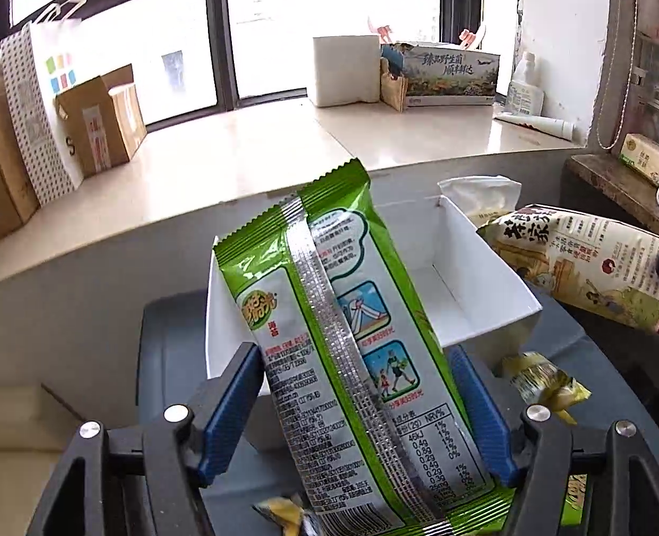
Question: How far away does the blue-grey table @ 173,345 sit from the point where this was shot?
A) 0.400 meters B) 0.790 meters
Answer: A) 0.400 meters

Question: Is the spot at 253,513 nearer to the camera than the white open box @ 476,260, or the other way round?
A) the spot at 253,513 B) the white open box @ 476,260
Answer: A) the spot at 253,513

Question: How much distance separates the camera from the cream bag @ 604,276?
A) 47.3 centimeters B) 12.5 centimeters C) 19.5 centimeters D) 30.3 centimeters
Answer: B) 12.5 centimeters

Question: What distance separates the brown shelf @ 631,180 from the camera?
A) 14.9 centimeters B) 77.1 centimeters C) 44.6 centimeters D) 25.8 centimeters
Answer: C) 44.6 centimeters

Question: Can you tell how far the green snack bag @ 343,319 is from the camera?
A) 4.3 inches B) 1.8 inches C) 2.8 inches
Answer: A) 4.3 inches

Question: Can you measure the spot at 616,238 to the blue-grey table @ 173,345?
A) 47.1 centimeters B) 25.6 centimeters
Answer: A) 47.1 centimeters

